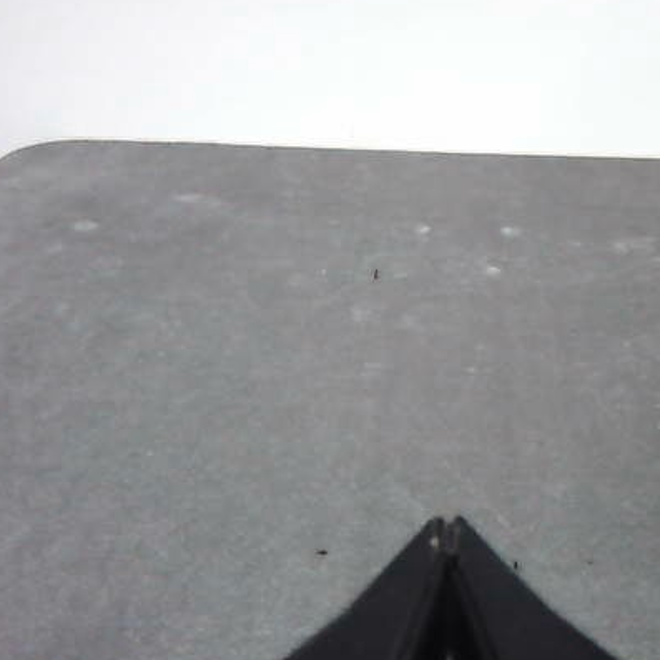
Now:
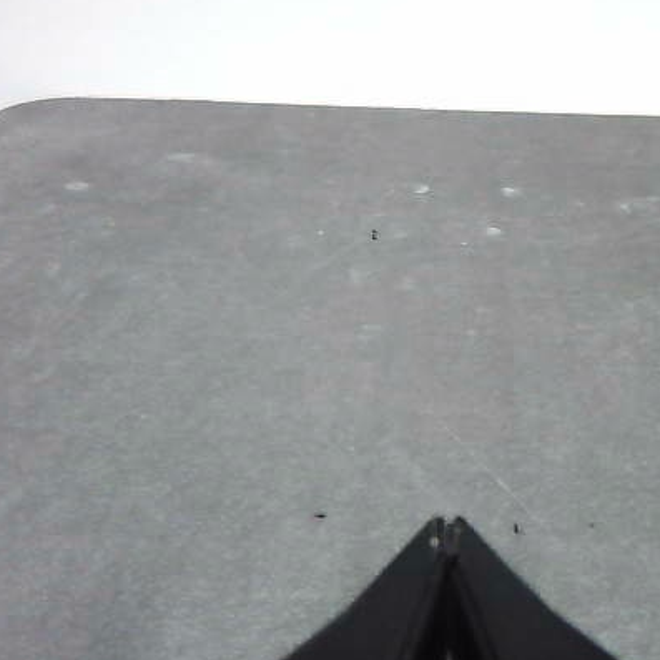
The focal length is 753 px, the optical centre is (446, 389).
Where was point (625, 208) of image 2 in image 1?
[622, 248]
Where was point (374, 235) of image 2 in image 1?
[376, 274]
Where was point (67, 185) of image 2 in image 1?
[76, 225]
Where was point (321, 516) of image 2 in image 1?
[323, 552]
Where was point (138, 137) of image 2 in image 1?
[146, 178]
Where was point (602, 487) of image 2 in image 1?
[601, 524]
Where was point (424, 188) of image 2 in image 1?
[425, 229]
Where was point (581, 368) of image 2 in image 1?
[579, 405]
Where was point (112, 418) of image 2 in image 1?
[118, 455]
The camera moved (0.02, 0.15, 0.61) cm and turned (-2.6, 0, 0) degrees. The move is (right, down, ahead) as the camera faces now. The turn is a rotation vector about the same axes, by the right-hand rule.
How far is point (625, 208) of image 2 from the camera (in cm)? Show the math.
In image 1: (622, 248)
Lens distortion: small
Corrected for the turn = (622, 248) rotated by (2.6, 0, 0) degrees = (624, 212)
Parallax in y = 212 − 208 = 4 px, too small to triangulate
Depth ≈ 53.0 cm
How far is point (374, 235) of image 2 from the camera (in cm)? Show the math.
In image 1: (376, 274)
Lens distortion: small
Corrected for the turn = (376, 274) rotated by (2.6, 0, 0) degrees = (375, 239)
Parallax in y = 239 − 235 = 4 px, too small to triangulate
Depth ≈ 48.3 cm
